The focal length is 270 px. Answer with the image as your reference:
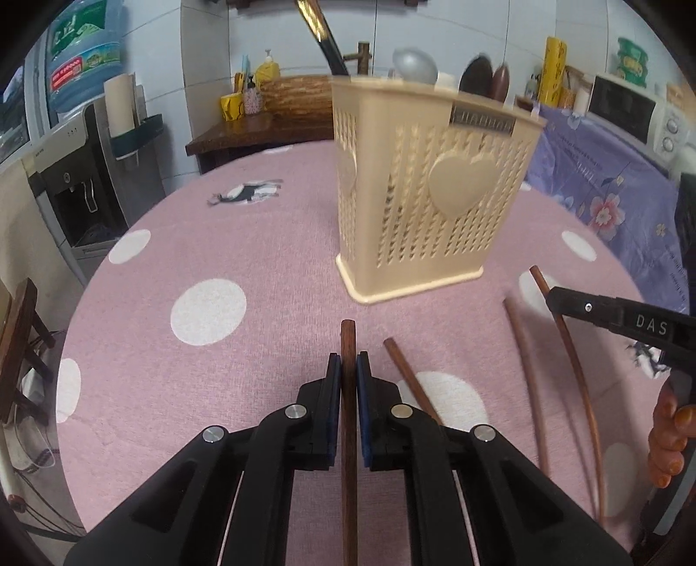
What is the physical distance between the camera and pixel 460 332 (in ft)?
0.621

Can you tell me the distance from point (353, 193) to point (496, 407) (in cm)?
16.6

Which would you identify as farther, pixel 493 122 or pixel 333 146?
pixel 333 146

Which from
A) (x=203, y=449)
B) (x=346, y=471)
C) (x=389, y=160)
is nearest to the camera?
(x=203, y=449)

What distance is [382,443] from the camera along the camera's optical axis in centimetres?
7.0

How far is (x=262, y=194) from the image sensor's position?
325 mm

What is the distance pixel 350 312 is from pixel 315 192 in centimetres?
20.0

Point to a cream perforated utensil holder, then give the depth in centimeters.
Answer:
[431,217], 16.0 centimeters

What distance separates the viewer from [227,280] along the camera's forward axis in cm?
21.8

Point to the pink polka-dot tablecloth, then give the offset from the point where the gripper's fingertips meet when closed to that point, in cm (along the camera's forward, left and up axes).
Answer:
(261, 226), offset (14.3, 9.5, 10.7)

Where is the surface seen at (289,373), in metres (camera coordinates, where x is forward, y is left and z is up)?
(0.165, 0.038, -0.052)

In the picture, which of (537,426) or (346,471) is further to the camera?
(537,426)

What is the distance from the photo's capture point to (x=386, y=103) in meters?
0.097

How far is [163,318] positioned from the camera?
187 millimetres

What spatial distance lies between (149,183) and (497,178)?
0.932 m

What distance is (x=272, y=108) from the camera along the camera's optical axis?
628 millimetres

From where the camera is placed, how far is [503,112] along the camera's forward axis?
0.356ft

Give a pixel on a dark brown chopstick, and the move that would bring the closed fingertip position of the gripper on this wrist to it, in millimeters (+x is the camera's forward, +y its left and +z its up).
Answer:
(348, 418), offset (-20, 0, -22)

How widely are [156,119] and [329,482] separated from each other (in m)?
0.865

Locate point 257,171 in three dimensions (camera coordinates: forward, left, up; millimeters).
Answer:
(383, 148, 196)
